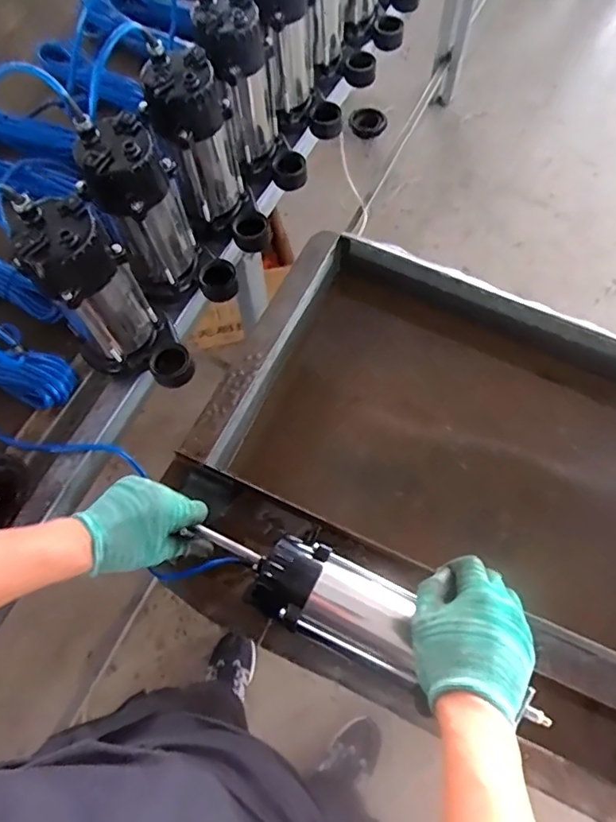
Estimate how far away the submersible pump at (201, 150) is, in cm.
72.2
